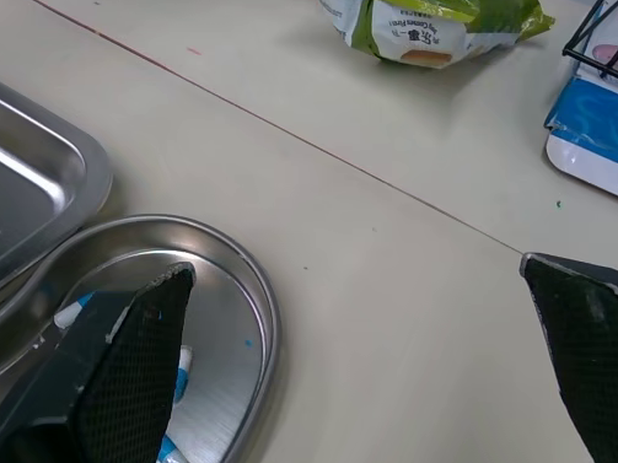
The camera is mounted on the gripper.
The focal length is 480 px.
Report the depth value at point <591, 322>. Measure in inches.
3.0 in
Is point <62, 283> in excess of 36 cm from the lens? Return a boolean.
False
